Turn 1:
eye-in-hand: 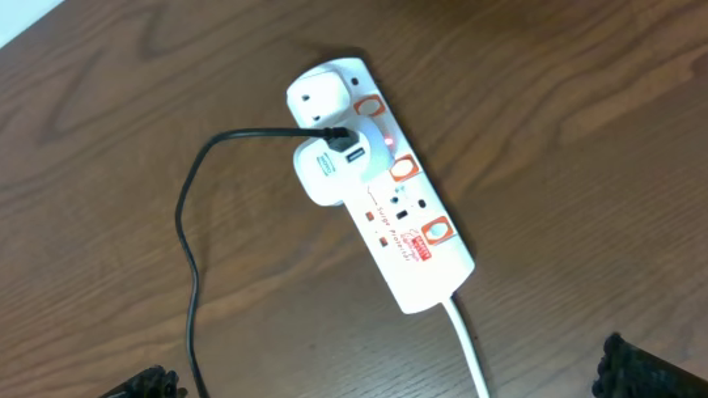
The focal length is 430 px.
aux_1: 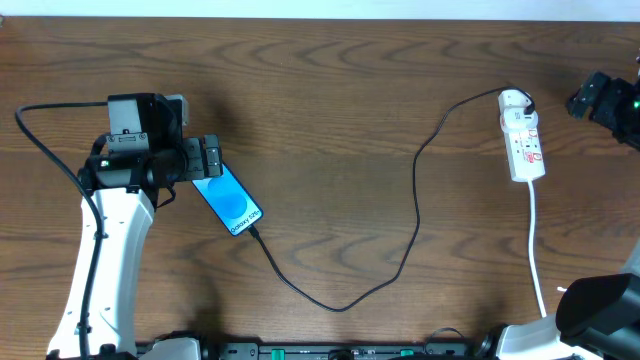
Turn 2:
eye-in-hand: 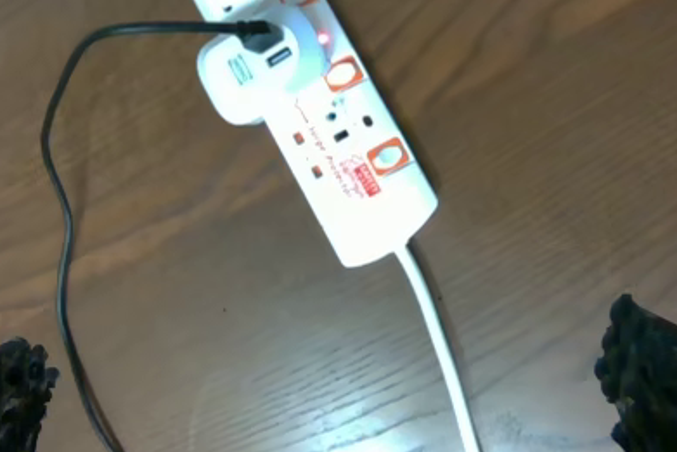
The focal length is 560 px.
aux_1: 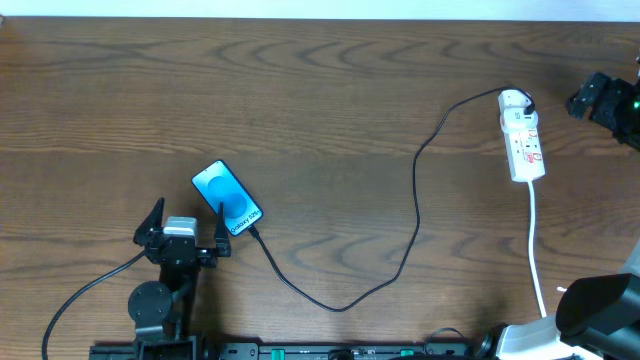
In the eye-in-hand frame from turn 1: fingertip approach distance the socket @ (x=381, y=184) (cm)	24
